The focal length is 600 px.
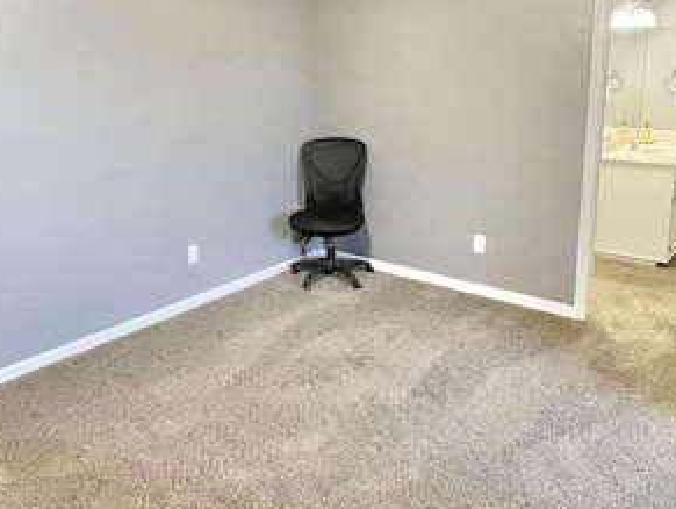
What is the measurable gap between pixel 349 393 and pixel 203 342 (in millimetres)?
954

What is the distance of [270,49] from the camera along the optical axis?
13.0ft

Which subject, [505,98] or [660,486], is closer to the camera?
[660,486]

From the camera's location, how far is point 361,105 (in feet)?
13.7

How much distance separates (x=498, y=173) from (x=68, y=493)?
279 cm

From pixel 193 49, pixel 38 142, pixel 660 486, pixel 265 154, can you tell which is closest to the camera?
pixel 660 486

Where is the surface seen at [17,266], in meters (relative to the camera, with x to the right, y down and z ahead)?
(-1.57, 0.03, 2.98)

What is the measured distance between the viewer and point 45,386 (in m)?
2.99

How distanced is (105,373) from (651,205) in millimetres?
3744

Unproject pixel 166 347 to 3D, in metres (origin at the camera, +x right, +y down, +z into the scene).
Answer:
(-0.93, 0.47, 3.36)

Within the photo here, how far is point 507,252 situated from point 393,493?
197cm

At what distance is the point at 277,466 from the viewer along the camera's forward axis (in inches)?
95.3

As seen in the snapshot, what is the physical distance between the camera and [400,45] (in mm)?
3880

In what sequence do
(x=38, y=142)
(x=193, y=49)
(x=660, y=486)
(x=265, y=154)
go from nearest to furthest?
(x=660, y=486) < (x=38, y=142) < (x=193, y=49) < (x=265, y=154)

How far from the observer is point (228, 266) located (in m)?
4.06

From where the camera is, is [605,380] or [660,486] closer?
[660,486]

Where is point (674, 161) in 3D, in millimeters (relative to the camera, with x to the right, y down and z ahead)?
(2371, -682, 4215)

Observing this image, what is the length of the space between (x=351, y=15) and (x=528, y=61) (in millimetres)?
1291

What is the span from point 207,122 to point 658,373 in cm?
283

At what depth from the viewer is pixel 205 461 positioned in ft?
8.04

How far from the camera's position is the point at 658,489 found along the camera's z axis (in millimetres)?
2292

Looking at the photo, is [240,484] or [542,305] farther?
[542,305]

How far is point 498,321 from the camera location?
3627 millimetres
